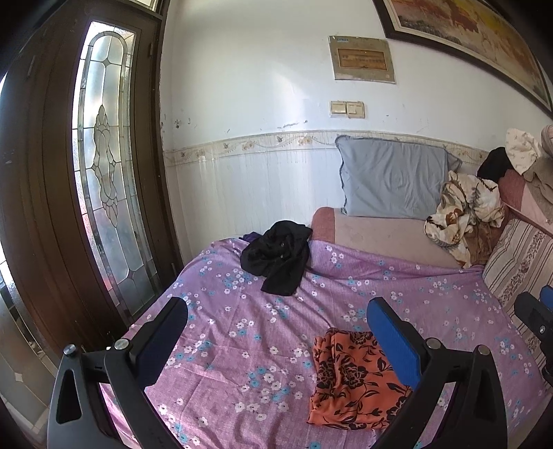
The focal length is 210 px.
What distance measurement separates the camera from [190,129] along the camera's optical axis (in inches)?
42.09

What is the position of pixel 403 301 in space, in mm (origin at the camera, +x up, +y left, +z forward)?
(-226, -450, 622)

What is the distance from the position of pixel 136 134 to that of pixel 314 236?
106.1 centimetres

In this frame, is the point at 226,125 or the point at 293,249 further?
the point at 226,125

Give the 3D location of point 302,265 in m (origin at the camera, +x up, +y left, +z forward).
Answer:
(-0.112, -0.105, 0.821)

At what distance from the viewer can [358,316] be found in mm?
596

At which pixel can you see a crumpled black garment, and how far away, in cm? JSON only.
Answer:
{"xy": [276, 259], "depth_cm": 81.6}

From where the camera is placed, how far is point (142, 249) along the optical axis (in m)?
0.98

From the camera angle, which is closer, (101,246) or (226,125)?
(101,246)

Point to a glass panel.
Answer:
(103, 172)

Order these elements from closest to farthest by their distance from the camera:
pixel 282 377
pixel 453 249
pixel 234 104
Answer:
pixel 282 377 < pixel 453 249 < pixel 234 104

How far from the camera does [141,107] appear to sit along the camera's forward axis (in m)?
0.83

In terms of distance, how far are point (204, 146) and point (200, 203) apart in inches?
13.97

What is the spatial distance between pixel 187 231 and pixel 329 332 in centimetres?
115.2

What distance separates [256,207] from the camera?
1.17 meters

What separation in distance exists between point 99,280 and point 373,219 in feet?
4.14

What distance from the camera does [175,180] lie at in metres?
1.20

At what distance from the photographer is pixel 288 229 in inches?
36.83

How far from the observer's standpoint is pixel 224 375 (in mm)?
415
